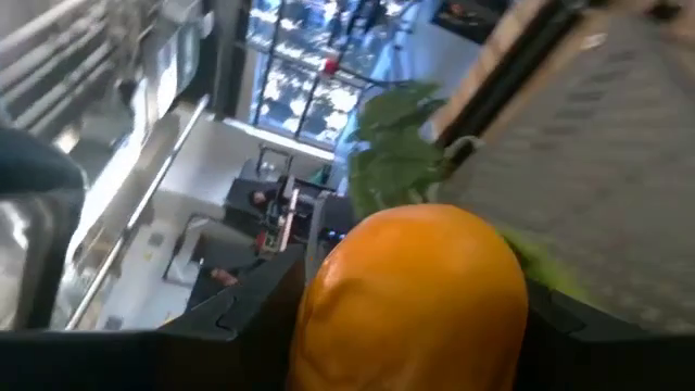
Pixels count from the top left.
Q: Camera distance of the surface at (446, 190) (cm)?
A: 36.2 cm.
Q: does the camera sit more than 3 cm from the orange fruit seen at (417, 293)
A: Yes.
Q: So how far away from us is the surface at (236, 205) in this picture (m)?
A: 3.887 m.
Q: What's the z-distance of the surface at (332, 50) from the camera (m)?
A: 4.238 m.
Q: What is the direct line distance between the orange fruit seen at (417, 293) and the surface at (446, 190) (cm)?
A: 31.1 cm.
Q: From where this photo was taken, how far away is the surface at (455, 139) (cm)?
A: 67.1 cm.
